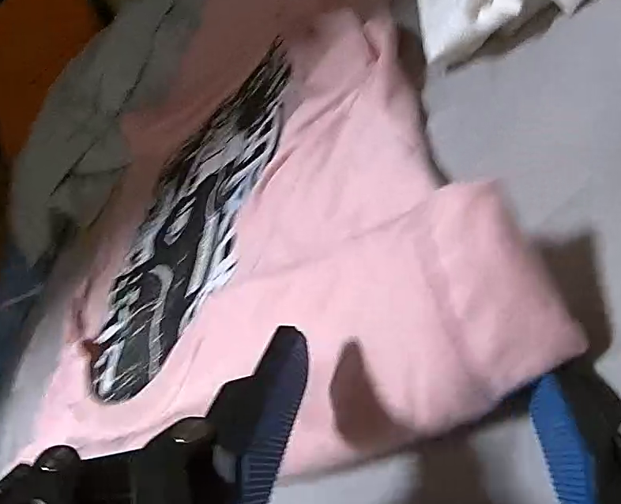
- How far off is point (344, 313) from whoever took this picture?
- 13.5 cm
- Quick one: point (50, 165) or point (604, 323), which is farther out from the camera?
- point (50, 165)
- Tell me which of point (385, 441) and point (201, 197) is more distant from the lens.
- point (201, 197)
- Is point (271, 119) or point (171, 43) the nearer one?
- point (271, 119)
